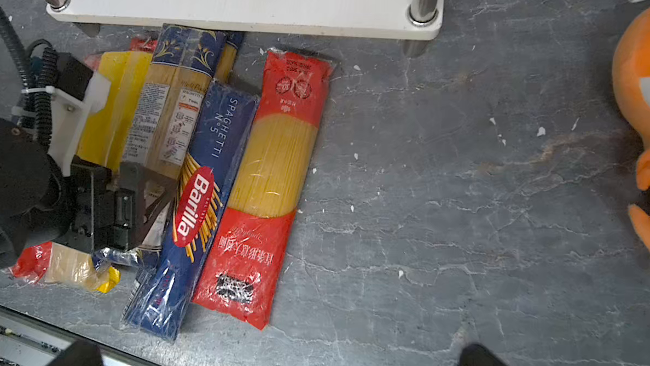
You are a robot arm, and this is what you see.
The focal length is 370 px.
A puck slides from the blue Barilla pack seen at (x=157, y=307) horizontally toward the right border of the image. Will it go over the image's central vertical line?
Yes.

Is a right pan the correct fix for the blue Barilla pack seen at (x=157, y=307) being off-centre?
No.

